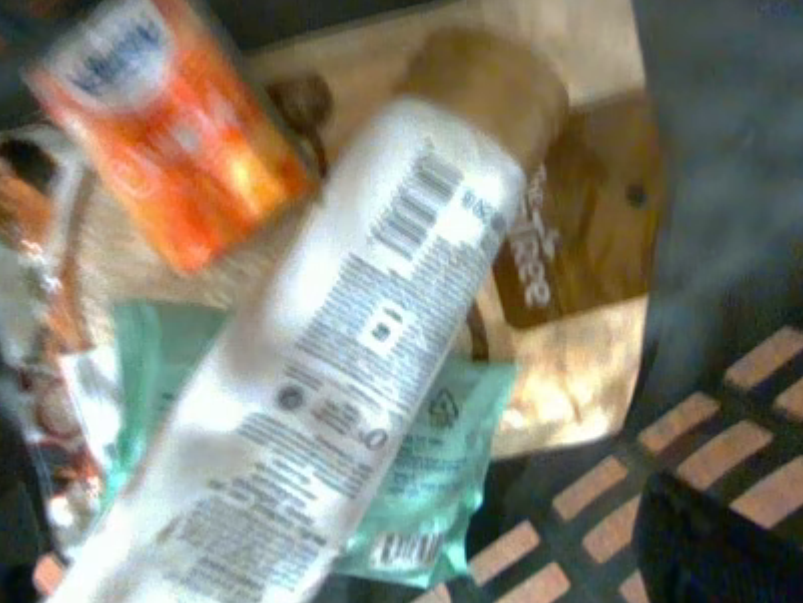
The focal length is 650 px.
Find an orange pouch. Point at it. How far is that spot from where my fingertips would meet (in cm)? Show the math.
Where the fingertips would meet: pixel (333, 514), depth ≈ 9.5 cm
Orange pouch: pixel (135, 83), depth ≈ 18.3 cm
Ahead = object depth − fingertip depth = 18.3 − 9.5 = 8.8 cm
Right of the fingertips ≈ -5.7 cm
Down from the fingertips ≈ -9.1 cm
Total distance = √(ahead² + right² + down²) = √(8.8² + (-5.7)² + (-9.1)²) = 13.9 cm
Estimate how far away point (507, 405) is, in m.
0.223
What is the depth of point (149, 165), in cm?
18.6
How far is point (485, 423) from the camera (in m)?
0.206
